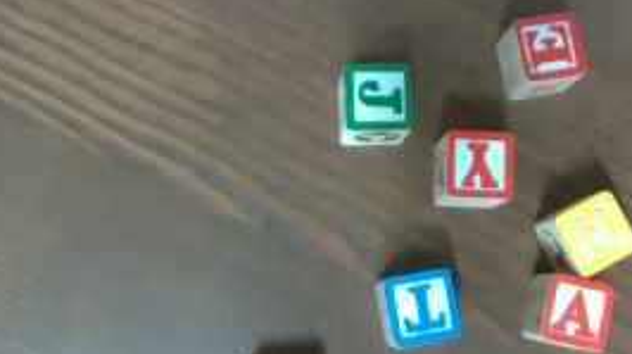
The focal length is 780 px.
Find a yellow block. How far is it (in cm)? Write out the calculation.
Position in the image: (595, 224)
Endpoints: (579, 202), (610, 264)
Apparent span = sqrt((610 - 579)**2 + (264 - 202)**2) = 69 px
True span ~ 3.1 cm
Distance from the camera = focal length * true span / apparent span = 780 * 3.1 / 69 = 35.0 cm
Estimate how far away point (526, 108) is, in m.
0.379
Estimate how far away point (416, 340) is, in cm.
33.1
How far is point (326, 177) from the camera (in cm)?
36.4
